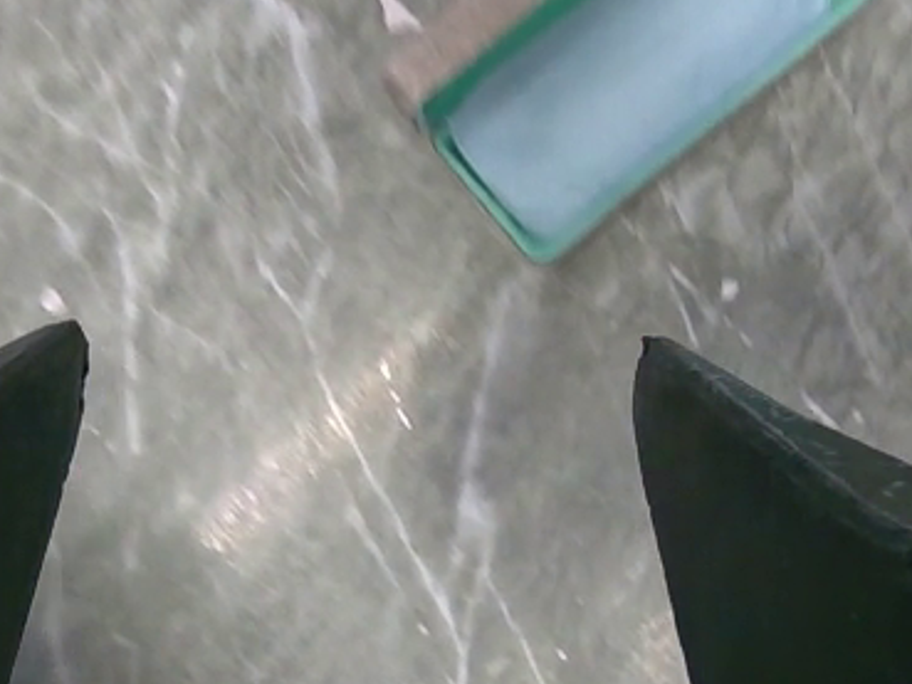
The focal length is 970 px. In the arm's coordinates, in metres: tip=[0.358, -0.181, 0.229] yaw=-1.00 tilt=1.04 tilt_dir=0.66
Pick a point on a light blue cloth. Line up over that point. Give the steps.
Light blue cloth: pixel (621, 82)
Where the gripper would land: (468, 376)
Offset right in the picture ≈ 0.056 m
Offset up in the picture ≈ 0.106 m
Picture right, in the arm's axes = (cos(yaw), sin(yaw)) = (cos(-1.00), sin(-1.00)) = (0.540, -0.841)
Picture up, in the arm's axes = (-sin(yaw), cos(yaw)) = (0.841, 0.540)
Move = offset right * picture right + offset up * picture up = 0.056 * (0.540, -0.841) + 0.106 * (0.841, 0.540) = (0.119, 0.010) m
New position = tip + move = (0.358, -0.181) + (0.119, 0.010) = (0.477, -0.171) m
Length of the move = sqrt(0.119^2 + 0.010^2) = 0.119 m
Lined up before the move (within 0.02 m)? 0.119 >= 0.02, so no
